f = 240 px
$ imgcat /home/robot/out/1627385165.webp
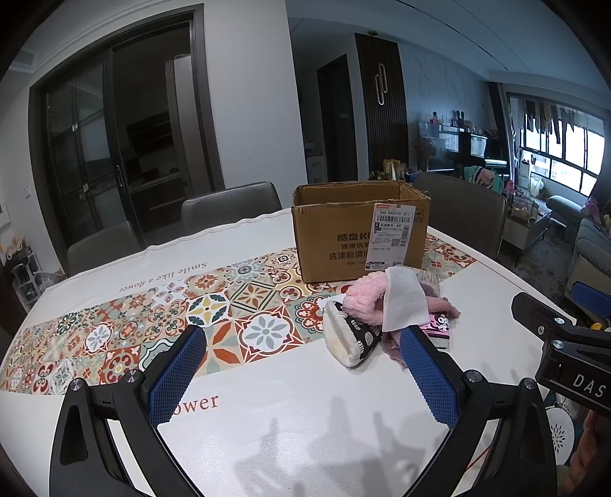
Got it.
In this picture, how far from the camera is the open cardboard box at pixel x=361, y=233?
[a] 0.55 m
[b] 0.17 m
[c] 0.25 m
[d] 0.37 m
[d]
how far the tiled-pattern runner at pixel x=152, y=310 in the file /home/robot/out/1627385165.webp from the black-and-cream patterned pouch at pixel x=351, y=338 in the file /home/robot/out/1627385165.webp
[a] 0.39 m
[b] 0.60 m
[a]
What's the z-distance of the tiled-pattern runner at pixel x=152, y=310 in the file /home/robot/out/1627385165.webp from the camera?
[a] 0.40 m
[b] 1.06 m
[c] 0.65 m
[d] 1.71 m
[a]
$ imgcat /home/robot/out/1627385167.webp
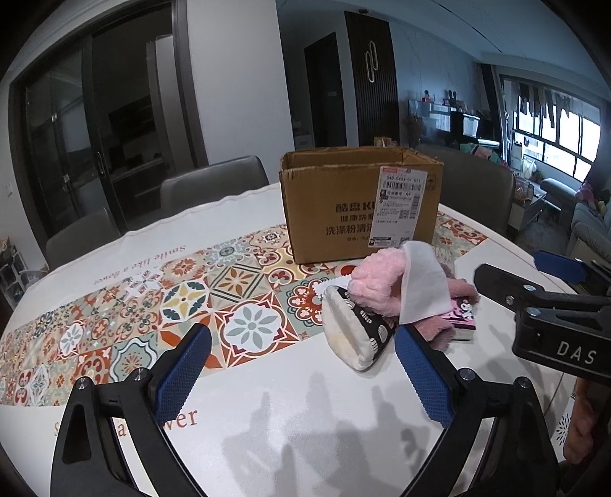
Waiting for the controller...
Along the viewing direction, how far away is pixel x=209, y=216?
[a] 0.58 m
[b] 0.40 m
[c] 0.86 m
[a]
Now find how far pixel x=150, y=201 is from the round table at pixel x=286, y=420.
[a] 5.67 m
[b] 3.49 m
[b]
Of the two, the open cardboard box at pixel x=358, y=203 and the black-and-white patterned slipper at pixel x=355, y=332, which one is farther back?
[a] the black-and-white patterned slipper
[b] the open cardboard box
[b]
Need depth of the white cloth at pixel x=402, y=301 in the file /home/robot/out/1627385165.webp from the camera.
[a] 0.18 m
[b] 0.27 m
[b]
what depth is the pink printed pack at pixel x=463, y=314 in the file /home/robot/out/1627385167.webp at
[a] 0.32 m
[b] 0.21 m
[b]
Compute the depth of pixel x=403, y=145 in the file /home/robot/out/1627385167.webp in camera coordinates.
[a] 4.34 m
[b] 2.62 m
[b]
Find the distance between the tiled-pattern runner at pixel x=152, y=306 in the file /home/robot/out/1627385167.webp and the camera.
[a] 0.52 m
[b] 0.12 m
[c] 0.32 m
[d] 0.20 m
[c]
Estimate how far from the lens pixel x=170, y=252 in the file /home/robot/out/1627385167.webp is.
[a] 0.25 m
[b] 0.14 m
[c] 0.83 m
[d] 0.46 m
[d]
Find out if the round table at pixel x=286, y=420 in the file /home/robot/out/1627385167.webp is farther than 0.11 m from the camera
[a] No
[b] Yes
[b]
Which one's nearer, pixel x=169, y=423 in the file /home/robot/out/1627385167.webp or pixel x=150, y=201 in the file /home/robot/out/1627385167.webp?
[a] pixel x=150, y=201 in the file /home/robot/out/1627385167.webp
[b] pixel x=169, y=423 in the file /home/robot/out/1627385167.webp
[b]
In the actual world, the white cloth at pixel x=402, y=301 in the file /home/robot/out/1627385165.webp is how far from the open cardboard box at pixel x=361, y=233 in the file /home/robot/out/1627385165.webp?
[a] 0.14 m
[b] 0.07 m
[a]
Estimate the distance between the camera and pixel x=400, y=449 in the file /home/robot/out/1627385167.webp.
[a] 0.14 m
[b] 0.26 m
[a]
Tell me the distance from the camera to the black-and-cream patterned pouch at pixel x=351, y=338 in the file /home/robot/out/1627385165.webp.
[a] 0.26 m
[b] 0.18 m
[a]
